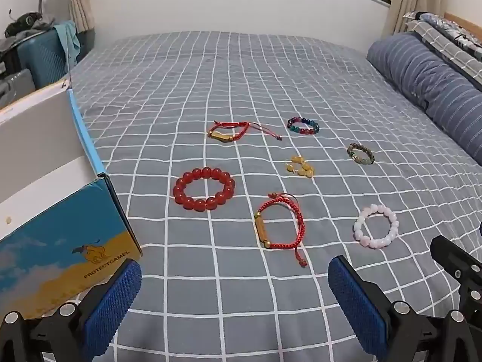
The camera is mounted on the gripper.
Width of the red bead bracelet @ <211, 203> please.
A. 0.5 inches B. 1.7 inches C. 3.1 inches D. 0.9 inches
C
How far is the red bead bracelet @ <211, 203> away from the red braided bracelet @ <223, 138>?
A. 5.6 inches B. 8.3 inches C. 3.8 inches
A
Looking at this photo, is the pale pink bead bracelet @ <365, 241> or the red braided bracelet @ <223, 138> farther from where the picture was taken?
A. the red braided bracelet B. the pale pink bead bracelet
A
